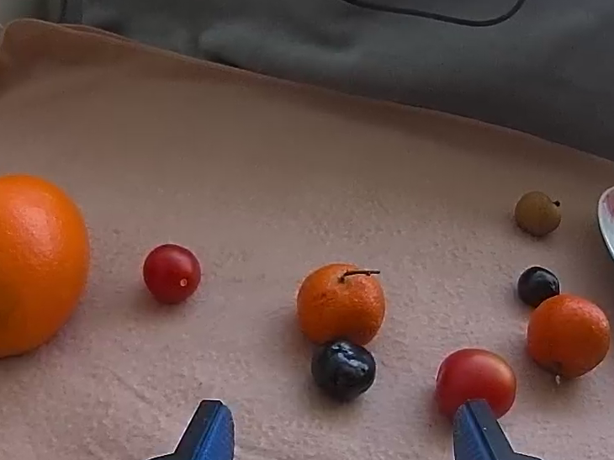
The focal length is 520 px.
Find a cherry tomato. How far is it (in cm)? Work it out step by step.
Position in the image: (172, 273)
Edge pixels: (150, 293), (192, 252)
Size in the image = sqrt((192 - 150)**2 + (293 - 252)**2) = 59 px
Physical size ~ 2.4 cm
Depth = focal length * physical size / size in the image = 520 * 2.4 / 59 = 21.2 cm
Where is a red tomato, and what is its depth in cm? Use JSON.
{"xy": [477, 383], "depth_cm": 19.2}
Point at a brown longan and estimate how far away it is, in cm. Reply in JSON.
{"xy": [538, 212], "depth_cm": 30.5}
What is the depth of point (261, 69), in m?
0.351
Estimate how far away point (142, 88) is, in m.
0.324
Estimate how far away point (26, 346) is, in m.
0.163
